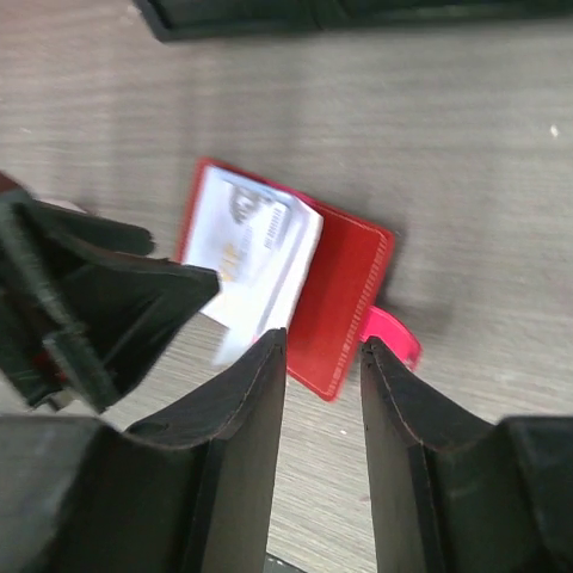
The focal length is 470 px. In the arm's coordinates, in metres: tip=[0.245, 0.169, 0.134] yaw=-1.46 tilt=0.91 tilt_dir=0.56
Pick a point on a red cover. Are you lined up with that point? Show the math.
Red cover: pixel (353, 253)
Where the gripper would land if lowered vertically: (432, 304)
Error right in the picture: about -0.040 m
Error up in the picture: about 0.028 m
Picture right, in the arm's axes = (cos(yaw), sin(yaw)) = (cos(-1.46), sin(-1.46)) = (0.111, -0.994)
Picture up, in the arm's axes = (-sin(yaw), cos(yaw)) = (0.994, 0.111)
Move = error right * picture right + error up * picture up = -0.040 * (0.111, -0.994) + 0.028 * (0.994, 0.111) = (0.023, 0.043) m
Goal = tip + move = (0.245, 0.169) + (0.023, 0.043) = (0.268, 0.212) m
Distance to move = sqrt(0.023^2 + 0.043^2) = 0.049 m
Lined up (within 0.02 m)? 0.049 >= 0.02, so no
